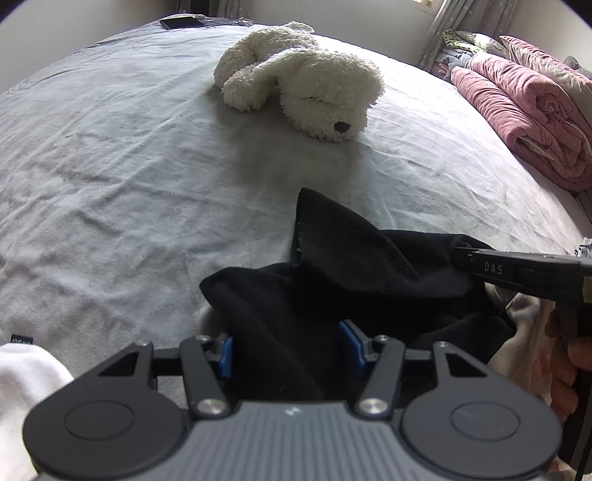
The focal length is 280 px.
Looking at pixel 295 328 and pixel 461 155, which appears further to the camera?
pixel 461 155

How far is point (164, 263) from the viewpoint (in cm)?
17.5

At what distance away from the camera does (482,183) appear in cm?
36.6

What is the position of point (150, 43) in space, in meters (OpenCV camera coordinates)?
(-0.436, -0.669, 0.570)

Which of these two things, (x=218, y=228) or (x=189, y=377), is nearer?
(x=189, y=377)

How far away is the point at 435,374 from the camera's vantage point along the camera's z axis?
7.2 centimetres

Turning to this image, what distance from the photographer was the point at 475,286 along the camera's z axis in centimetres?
17.3

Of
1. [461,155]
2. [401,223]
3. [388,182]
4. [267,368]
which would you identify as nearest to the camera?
[267,368]

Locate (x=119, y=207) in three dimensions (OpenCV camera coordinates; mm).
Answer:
(-142, -44, 193)

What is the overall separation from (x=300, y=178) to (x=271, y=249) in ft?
0.306

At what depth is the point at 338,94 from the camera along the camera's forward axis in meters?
0.273

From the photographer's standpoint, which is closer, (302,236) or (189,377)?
(189,377)

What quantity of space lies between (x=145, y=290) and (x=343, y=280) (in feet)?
0.418

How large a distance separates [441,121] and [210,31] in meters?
0.858

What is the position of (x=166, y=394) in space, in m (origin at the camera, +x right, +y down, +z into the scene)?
(-0.068, 0.072, 0.126)

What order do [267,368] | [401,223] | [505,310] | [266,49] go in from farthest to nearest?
1. [266,49]
2. [401,223]
3. [505,310]
4. [267,368]

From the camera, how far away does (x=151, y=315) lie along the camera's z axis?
153mm

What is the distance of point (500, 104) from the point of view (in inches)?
23.82

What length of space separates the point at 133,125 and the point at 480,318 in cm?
39.7

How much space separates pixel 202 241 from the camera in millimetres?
193

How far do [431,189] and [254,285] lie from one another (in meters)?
0.265

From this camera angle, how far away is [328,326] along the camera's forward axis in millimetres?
163

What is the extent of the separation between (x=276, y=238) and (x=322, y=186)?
0.084 meters
